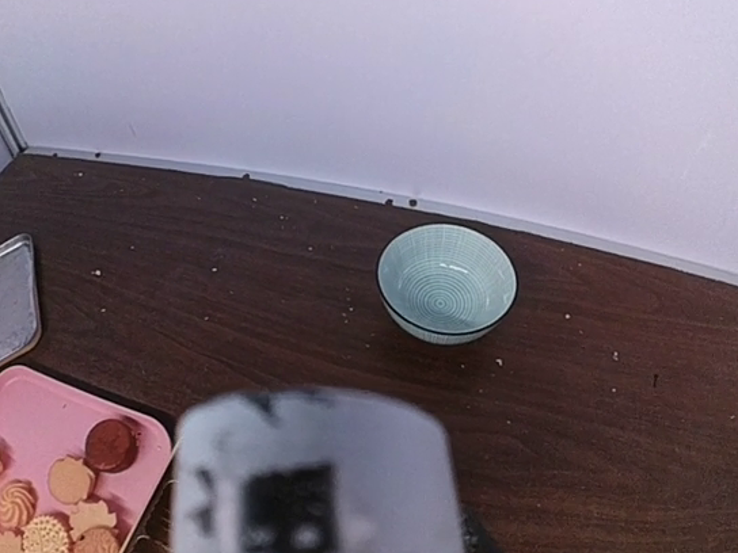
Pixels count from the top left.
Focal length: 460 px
**Question:** Looking at this image, is the pale blue bowl at x=447, y=279 narrow enough for a gripper whose fingers open to 0.05 m? Answer yes or no.
**Answer:** no

**Question:** In the wrist camera image, does the pink tray at x=34, y=418 need to be moved right or left to be at the pale blue bowl at x=447, y=279?
**Answer:** right

**Question:** The pale blue bowl at x=447, y=279 won't move. To reach it, does the pink tray at x=34, y=418 go up or down in the image?
**Answer:** up

